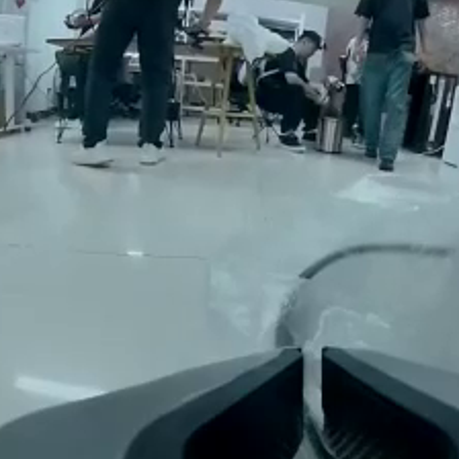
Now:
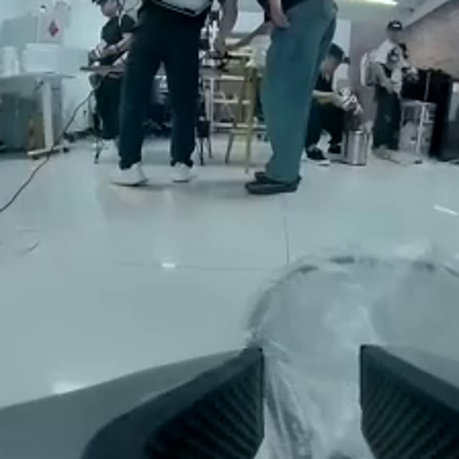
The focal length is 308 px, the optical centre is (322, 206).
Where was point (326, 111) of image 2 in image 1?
[301, 97]
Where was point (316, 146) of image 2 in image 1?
[292, 132]
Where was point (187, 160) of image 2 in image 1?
[156, 142]
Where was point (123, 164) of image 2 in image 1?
[87, 143]
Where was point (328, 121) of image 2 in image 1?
[305, 108]
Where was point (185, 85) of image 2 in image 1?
[159, 61]
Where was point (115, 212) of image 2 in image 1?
[77, 195]
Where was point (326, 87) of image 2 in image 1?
[301, 73]
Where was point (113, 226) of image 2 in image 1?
[75, 209]
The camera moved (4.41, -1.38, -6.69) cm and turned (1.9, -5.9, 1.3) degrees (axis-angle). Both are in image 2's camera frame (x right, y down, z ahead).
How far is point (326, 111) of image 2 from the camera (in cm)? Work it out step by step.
In image 1: (301, 97)
Lens distortion: small
Corrected for the turn = (301, 97) rotated by (-1.9, 5.9, -1.3) degrees = (330, 109)
Disparity in x = 330 - 326 = 4 px, too small to triangulate
Estimated depth ≈ 285.3 cm
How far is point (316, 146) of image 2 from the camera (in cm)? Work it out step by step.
In image 1: (292, 132)
Lens distortion: small
Corrected for the turn = (292, 132) rotated by (-1.9, 5.9, -1.3) degrees = (322, 143)
Disparity in x = 322 - 316 = 6 px, too small to triangulate
Estimated depth ≈ 288.7 cm
